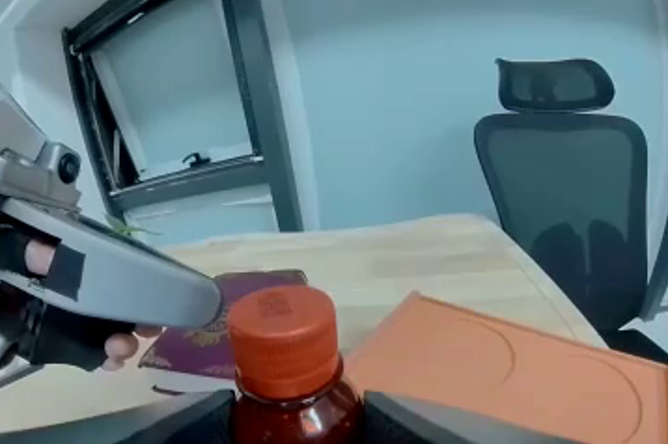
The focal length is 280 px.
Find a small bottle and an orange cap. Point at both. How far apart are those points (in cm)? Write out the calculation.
Small bottle: pixel (297, 411), depth: about 7.6 cm
Orange cap: pixel (280, 329), depth: about 7.1 cm
Difference in the image plane: about 2.6 cm
Depth difference = 7.6 - 7.1 = 0.5 cm
Distance = sqrt(difference in the image plane^2 + depth difference^2) = sqrt(2.6^2 + 0.5^2) = 2.6 cm
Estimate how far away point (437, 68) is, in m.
0.779
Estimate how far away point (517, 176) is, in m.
0.552
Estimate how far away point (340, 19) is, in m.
0.787
